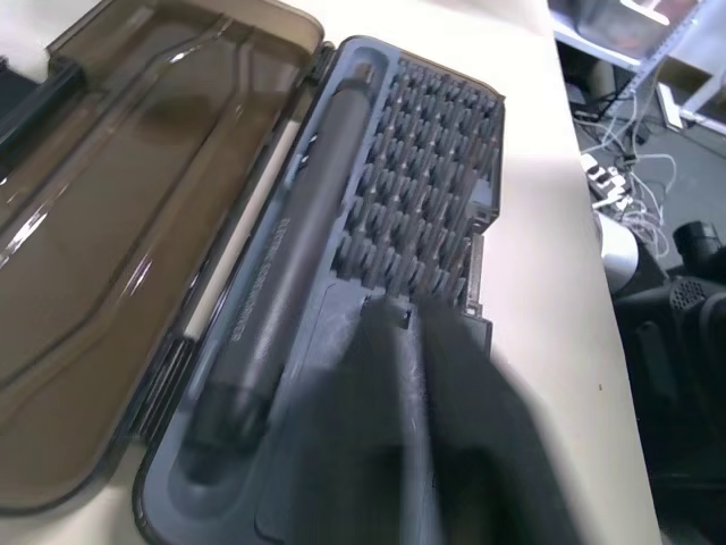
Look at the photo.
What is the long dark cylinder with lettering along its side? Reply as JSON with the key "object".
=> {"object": "electric screwdriver"}
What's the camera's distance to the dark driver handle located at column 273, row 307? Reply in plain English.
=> Close to 4.6 in.
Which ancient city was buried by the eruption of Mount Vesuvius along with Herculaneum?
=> Pompeii
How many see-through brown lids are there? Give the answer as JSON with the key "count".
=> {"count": 1}
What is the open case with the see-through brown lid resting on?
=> A white tabletop
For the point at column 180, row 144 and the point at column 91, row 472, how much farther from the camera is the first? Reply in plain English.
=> by 2.3 in
